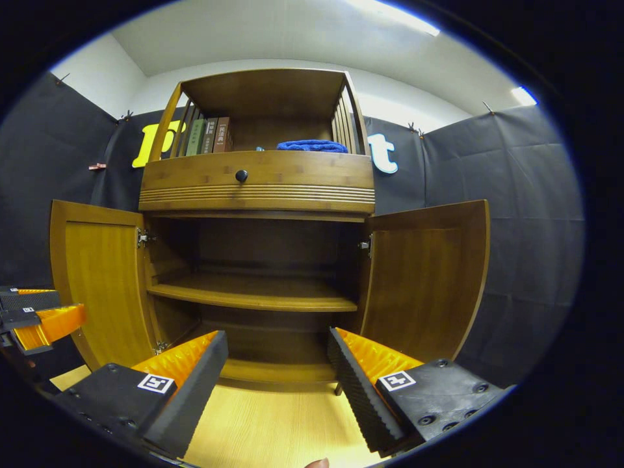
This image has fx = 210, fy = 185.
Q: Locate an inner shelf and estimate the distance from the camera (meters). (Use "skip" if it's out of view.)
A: (254, 296), 0.491 metres
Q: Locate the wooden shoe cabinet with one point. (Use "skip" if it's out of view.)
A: (257, 188)
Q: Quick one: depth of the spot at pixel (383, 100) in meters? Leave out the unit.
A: 1.130
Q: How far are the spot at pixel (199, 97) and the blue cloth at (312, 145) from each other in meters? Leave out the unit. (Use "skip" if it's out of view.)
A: 0.497
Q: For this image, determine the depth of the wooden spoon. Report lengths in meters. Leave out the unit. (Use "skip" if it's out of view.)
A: skip
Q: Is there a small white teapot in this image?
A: no
